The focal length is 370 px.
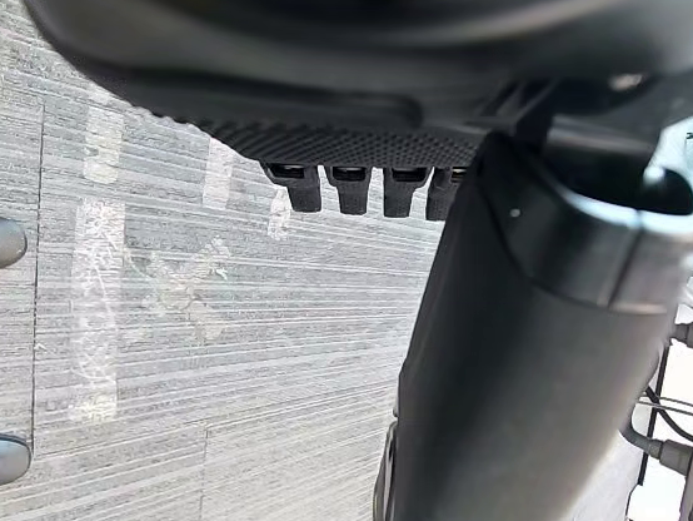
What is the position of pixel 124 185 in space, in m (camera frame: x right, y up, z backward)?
(-0.311, 0.104, -0.569)

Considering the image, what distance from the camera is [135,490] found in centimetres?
60.4

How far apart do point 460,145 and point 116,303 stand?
62.6 cm

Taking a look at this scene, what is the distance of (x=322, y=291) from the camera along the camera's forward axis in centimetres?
78.0

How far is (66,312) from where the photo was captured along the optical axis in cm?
54.1

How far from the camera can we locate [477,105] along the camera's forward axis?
0.045m

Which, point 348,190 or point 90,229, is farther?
point 90,229

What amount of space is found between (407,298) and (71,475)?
69.3 cm

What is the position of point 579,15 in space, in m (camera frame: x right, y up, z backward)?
(0.022, 0.023, -0.035)

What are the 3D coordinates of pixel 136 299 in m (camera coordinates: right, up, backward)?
(-0.310, -0.060, -0.591)

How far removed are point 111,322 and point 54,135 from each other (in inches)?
10.05

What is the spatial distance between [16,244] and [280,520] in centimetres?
66.9

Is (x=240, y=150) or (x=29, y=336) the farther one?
(x=29, y=336)

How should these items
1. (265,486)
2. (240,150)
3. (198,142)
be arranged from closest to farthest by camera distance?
1. (240,150)
2. (198,142)
3. (265,486)

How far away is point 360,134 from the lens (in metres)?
0.063

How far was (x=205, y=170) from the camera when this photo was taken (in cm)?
63.1

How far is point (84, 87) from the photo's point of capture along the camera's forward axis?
20.72 inches

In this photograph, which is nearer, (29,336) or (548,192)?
(548,192)

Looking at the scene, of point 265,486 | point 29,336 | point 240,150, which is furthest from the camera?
point 265,486

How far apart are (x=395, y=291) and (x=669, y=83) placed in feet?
2.879

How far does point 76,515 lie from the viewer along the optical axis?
1.834ft

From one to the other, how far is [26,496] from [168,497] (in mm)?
190

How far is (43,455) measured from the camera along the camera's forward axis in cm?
53.2
